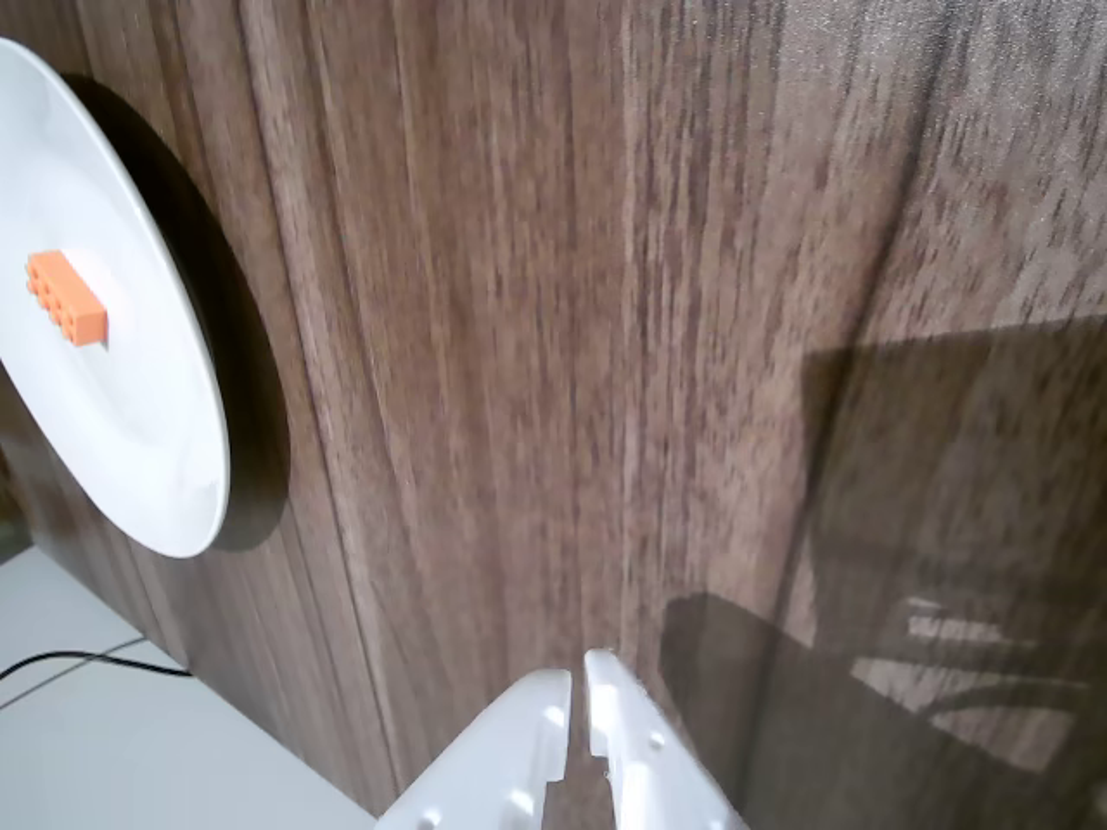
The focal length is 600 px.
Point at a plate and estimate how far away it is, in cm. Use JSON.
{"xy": [154, 434], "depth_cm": 23.2}
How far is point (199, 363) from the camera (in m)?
0.163
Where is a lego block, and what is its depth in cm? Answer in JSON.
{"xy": [68, 298], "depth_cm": 21.3}
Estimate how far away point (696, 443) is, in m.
0.114
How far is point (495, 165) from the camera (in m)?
0.117
